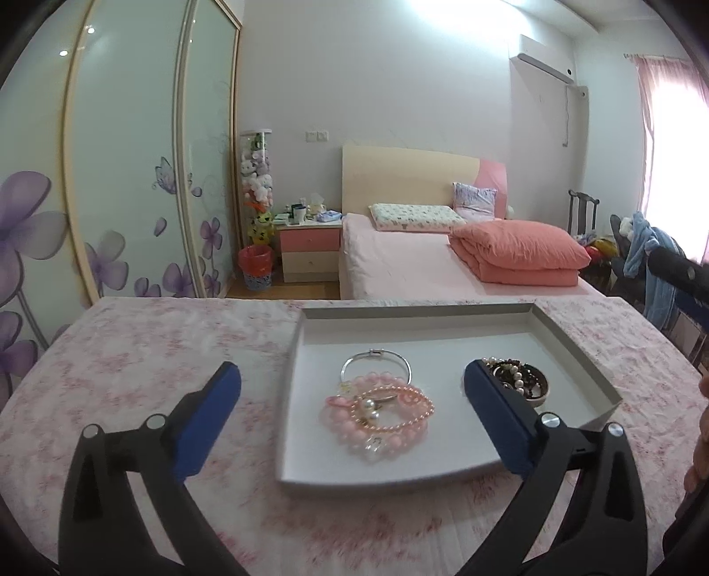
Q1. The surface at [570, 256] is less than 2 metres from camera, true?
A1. Yes

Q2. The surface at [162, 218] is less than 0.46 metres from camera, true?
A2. No

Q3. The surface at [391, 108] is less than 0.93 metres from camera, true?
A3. No

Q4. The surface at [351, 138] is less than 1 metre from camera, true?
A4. No

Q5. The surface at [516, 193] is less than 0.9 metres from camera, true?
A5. No

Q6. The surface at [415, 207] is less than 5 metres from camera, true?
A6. Yes

